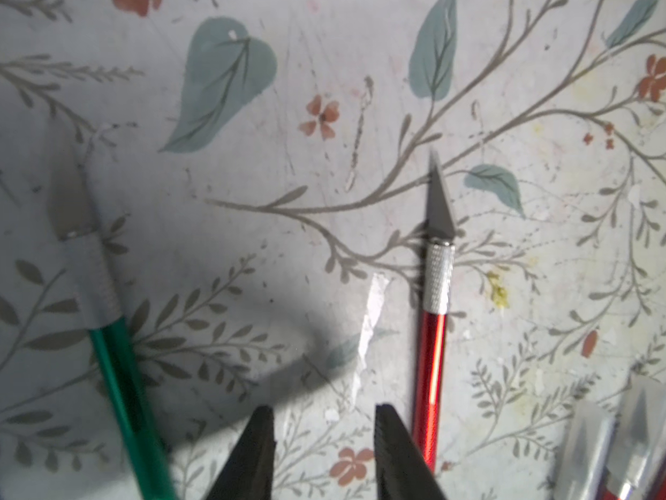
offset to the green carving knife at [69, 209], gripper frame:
Left 56 mm, up 54 mm and forward 10 mm
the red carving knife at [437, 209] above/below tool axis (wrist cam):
Up 41 mm
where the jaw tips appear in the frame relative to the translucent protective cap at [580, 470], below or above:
Above
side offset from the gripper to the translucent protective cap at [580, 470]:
Right 100 mm
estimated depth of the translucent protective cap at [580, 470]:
138 mm
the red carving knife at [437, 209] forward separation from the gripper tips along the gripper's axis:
37 mm
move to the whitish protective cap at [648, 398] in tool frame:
Right 135 mm, down 41 mm and forward 38 mm
